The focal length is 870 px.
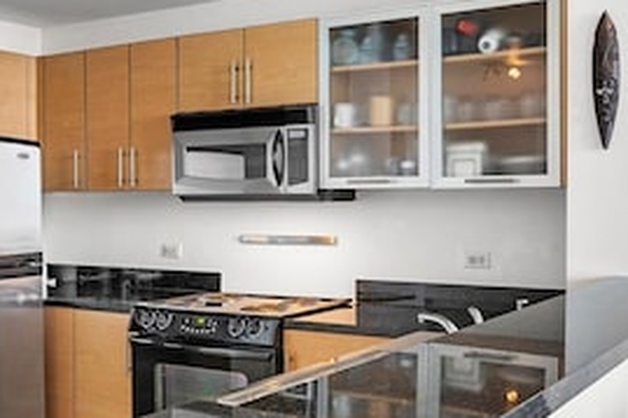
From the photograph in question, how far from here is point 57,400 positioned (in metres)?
4.17

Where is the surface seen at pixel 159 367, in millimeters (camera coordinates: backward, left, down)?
(-3791, 679, 699)

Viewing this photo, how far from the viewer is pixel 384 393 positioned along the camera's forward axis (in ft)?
3.81

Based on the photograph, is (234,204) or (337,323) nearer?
(337,323)

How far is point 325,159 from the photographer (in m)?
3.74

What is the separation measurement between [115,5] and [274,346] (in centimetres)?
197

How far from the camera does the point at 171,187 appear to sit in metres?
4.17

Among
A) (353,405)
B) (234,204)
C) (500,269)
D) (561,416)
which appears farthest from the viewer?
(234,204)

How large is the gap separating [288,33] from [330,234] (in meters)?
0.95

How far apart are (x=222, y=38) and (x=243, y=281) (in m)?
1.21

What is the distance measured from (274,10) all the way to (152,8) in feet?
2.27

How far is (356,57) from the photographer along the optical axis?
3688mm

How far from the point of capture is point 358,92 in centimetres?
370

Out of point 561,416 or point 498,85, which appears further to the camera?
point 498,85

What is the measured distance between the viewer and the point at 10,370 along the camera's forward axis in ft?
12.2

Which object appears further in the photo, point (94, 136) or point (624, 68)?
point (94, 136)

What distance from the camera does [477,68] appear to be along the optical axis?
11.1 ft

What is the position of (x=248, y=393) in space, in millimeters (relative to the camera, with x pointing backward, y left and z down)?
(-1235, 94, 263)

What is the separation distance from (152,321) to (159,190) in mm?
723

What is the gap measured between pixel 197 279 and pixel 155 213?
46cm

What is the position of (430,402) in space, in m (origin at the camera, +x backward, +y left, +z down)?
(-1.10, -0.15, 0.25)

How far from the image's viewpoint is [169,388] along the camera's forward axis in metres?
3.77

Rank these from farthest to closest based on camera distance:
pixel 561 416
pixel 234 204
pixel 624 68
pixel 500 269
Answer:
pixel 234 204
pixel 500 269
pixel 624 68
pixel 561 416
